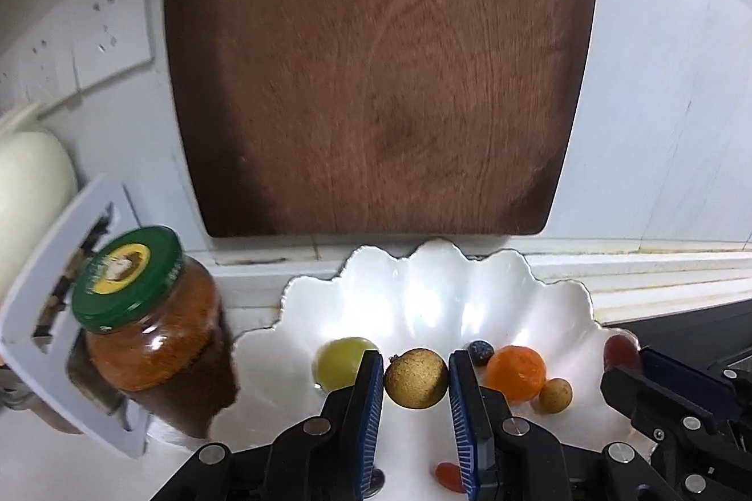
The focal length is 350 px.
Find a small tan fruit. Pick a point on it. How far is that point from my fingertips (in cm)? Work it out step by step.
Where the fingertips would meet: at (414, 362), depth ≈ 13.1 cm
Small tan fruit: at (414, 376), depth ≈ 11.4 cm
Ahead = object depth - fingertip depth = 11.4 - 13.1 = -1.7 cm
Right of the fingertips ≈ 0.0 cm
Down from the fingertips ≈ 0.1 cm
Straight-line distance = √(ahead² + right² + down²) = √((-1.7)² + 0.0² + 0.1²) = 1.7 cm
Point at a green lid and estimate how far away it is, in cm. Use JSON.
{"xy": [120, 286], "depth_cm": 13.6}
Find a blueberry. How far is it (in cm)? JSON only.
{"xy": [481, 351], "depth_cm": 26.7}
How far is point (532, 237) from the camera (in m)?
0.31
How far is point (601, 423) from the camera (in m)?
0.21
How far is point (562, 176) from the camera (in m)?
0.27
